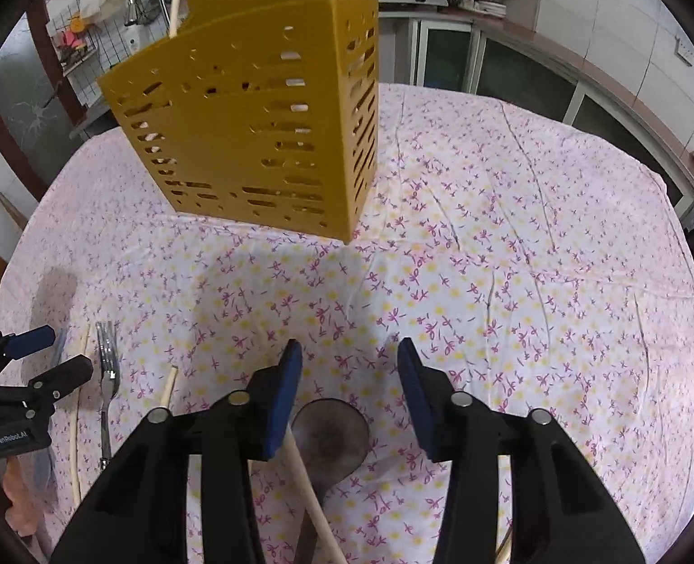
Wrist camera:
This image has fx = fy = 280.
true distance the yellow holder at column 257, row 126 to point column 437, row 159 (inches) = 6
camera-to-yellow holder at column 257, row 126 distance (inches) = 4
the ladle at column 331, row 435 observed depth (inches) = 5
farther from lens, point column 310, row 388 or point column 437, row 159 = point column 437, row 159
